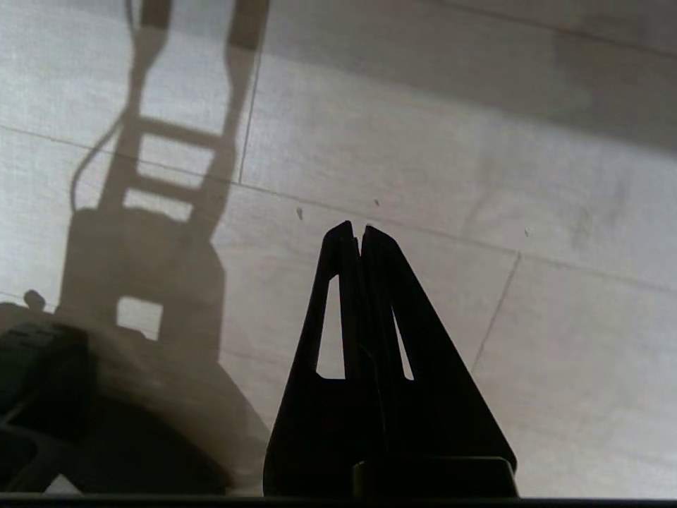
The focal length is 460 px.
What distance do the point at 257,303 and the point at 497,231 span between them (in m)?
0.257

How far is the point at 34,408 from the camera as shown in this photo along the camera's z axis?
43.1 centimetres

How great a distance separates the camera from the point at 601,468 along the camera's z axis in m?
0.523

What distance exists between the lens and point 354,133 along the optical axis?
42.3 centimetres

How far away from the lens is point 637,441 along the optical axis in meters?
0.507

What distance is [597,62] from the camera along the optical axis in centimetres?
38.3

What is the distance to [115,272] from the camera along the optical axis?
1.627 feet

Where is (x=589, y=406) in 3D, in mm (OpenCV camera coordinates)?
(272, 165, 497)

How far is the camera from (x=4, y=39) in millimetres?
420

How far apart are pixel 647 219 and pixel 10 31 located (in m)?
0.620

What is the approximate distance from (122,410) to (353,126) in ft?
1.452

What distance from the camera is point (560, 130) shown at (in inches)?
15.93

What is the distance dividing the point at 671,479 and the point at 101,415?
2.191ft

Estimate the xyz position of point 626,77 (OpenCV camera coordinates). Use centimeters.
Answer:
(24.1, -14.8, 38.5)

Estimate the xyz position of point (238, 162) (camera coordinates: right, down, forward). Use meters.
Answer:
(-0.098, -0.089, 0.443)

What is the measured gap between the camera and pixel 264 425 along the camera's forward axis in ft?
1.796

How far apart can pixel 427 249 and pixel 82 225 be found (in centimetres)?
36.6

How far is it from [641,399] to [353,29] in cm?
47.5
